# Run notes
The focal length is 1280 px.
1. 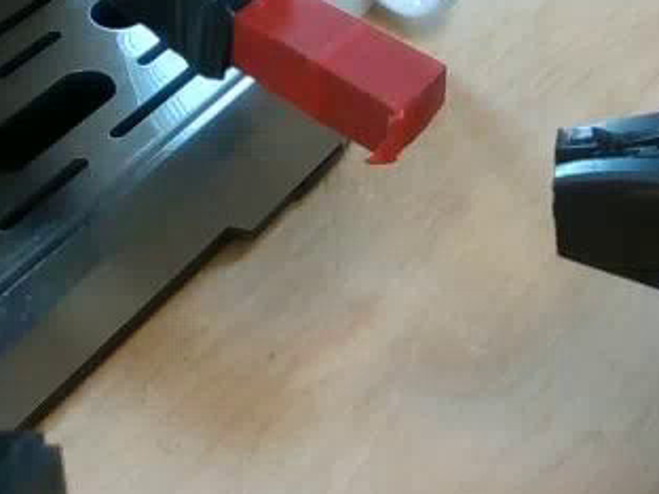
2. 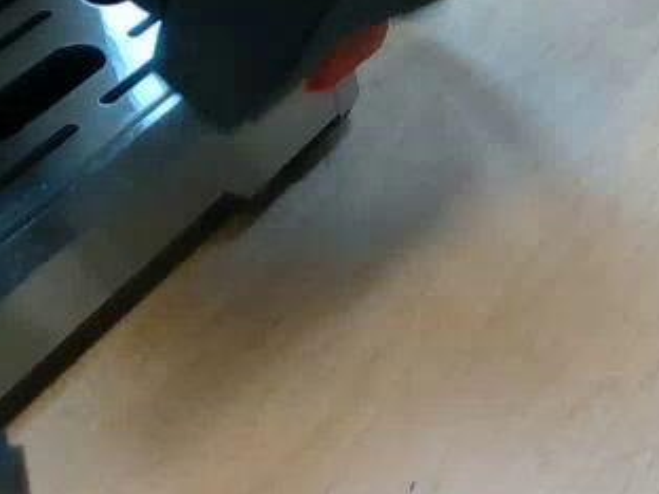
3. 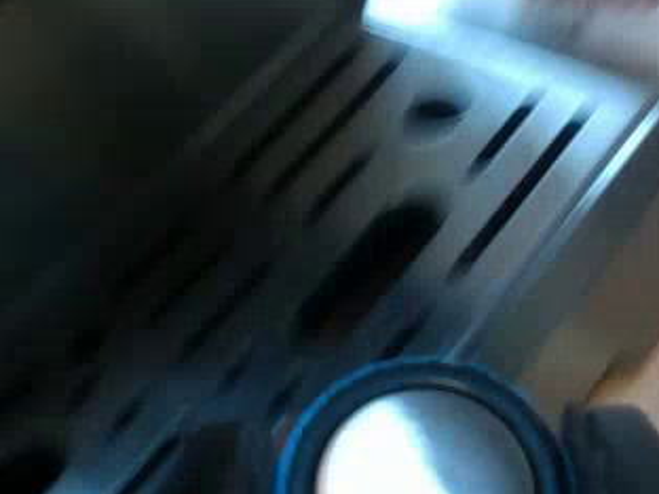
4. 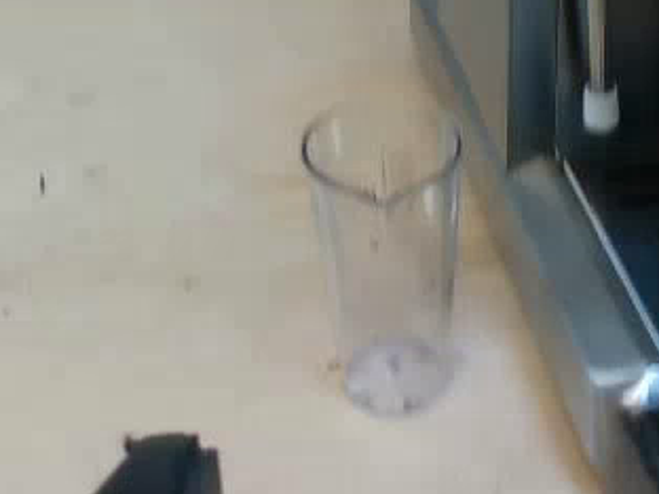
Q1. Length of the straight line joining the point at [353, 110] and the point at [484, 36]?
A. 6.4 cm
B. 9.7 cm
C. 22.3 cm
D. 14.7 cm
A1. B

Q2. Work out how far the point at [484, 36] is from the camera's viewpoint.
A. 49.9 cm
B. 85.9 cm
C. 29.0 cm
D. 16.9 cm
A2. A

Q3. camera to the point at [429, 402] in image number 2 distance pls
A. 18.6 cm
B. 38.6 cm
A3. B

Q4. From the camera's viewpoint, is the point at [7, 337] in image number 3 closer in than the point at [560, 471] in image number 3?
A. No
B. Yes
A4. A

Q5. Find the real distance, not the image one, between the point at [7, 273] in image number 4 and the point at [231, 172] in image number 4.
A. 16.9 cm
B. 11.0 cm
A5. B

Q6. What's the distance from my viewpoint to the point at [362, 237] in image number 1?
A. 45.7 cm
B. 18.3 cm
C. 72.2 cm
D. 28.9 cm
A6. A

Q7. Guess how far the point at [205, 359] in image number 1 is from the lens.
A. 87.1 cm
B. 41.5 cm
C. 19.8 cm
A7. B

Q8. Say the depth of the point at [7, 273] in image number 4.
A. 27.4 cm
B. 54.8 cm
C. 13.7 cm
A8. B

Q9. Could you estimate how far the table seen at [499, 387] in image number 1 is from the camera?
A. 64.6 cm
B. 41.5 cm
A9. B

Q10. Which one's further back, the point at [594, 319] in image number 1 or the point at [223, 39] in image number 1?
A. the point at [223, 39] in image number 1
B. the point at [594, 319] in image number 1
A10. B

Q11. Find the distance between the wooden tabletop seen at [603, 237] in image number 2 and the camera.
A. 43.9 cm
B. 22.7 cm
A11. A

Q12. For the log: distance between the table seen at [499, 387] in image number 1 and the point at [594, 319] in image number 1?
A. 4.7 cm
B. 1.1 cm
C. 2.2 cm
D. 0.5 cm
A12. A

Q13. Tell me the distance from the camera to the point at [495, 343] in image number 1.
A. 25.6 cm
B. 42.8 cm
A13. B

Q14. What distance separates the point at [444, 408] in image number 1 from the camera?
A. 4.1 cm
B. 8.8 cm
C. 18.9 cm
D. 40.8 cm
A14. D

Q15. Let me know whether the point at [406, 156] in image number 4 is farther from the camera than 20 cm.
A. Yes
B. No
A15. A

